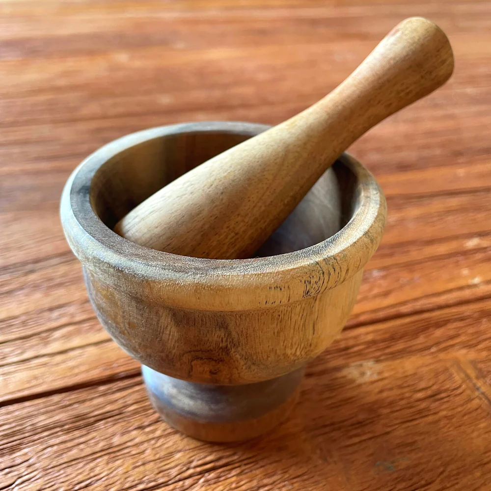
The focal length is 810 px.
Determine the physical width of the mortar and pestle set.
3.9 inches

Camera distance of the mortar and pestle set?
11.0 inches

How long do you think the mortar and pestle set is?
6.1 inches

If I drew a straight line from the mortar base at 222,405 to the mortar rim at 217,273, how long would it be?
2.9 inches

Between the wooden pestle at 288,154 and the mortar and pestle set at 240,241, what's the distance?
1.4 inches

